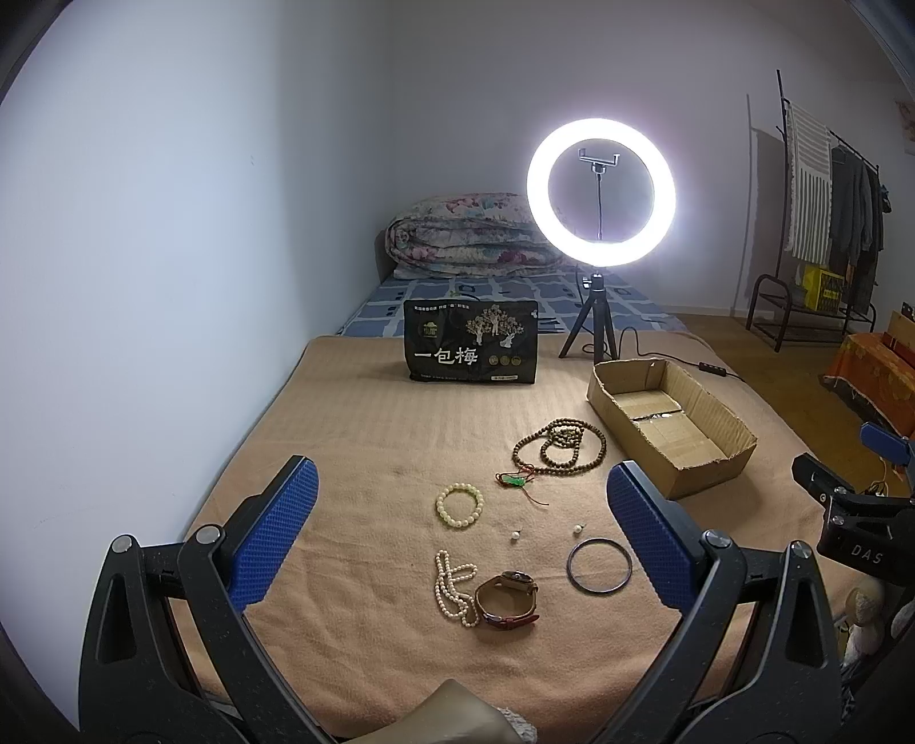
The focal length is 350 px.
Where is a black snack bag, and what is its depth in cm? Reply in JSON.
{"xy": [469, 343], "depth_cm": 61.8}
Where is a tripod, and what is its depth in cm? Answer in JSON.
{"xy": [599, 320], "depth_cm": 60.6}
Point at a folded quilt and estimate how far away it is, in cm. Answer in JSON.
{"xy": [469, 237], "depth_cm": 129.5}
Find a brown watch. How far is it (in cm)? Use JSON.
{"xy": [506, 600], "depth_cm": 27.8}
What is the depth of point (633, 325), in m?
0.89
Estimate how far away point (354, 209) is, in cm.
103.7
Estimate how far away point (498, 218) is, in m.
1.24
